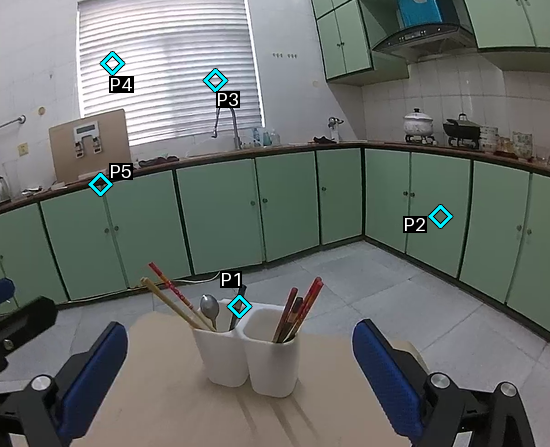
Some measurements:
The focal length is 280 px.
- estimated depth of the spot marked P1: 1.0 feet
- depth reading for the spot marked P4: 5.4 feet
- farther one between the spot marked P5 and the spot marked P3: the spot marked P3
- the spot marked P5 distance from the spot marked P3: 4.0 feet
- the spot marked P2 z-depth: 4.9 feet
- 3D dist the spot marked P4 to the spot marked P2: 8.2 feet
